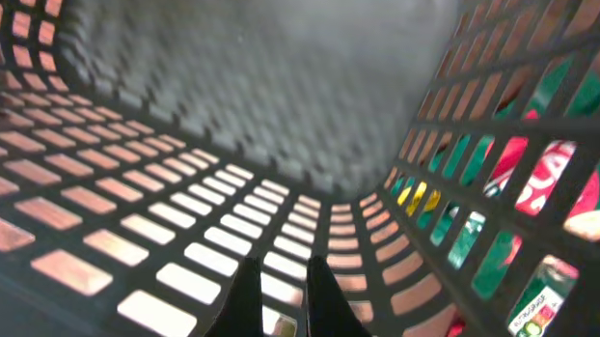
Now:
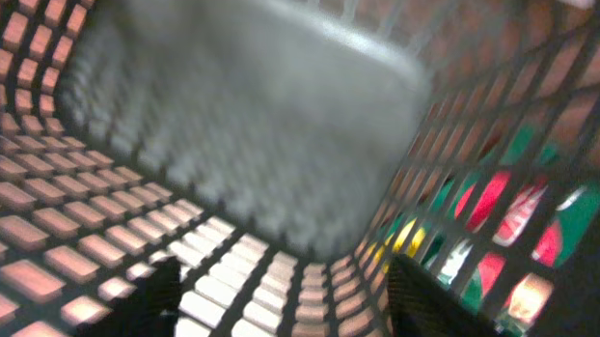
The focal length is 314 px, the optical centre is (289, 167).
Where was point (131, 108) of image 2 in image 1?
[138, 60]
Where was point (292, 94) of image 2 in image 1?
[310, 26]
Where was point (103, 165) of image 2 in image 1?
[113, 119]
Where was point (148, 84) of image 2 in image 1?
[152, 32]
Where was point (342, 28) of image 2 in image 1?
out of view
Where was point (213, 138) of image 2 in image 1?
[228, 84]
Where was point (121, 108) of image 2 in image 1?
[127, 63]
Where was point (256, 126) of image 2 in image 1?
[272, 66]
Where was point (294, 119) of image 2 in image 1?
[314, 54]
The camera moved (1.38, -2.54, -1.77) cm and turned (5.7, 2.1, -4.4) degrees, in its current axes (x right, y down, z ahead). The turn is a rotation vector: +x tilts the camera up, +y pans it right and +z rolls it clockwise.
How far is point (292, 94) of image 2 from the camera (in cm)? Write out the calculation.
Same point in image 1: (310, 26)
Lens distortion: small
With the camera's turn undone = (310, 26) rotated by (-5.7, -2.1, 4.4) degrees = (307, 64)
Disparity in y = 64 − 94 = -30 px
Pixels from centre = 64 − 167 = -103 px
Depth = (focal length × move down − pixels from centre × move ahead) ÷ disparity = (314 × (-2.54) − (-103) × (-1.77)) ÷ (-30) = (-797.56 − 182.31) ÷ (-30) = -979.87 ÷ (-30) = 32.7 cm
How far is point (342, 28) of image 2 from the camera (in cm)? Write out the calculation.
Same point in image 1: out of view, so can't triangulate
Estimated depth ≈ 31.0 cm
